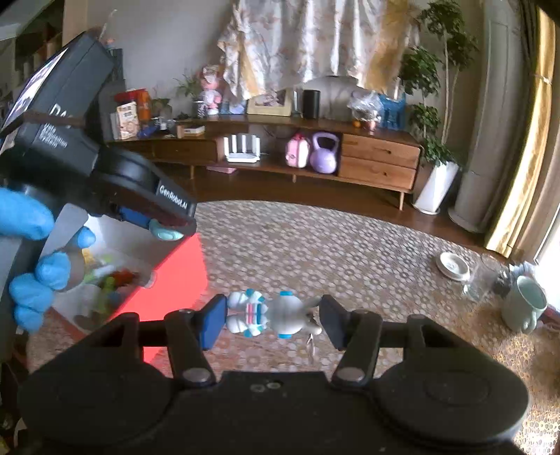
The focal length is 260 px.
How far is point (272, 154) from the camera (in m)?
1.910
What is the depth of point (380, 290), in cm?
41.0
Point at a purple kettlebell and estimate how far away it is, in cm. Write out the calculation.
Pixel: (323, 158)
Endpoints: (313, 151), (336, 154)
Span in the image = √((336 - 313)² + (154 - 151)²) = 23 px
Real span ≈ 14.6 cm
Distance from the camera = focal length × real span / span in the image = 260 × 14.6 / 23 = 165.0 cm
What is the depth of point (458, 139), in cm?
134.7
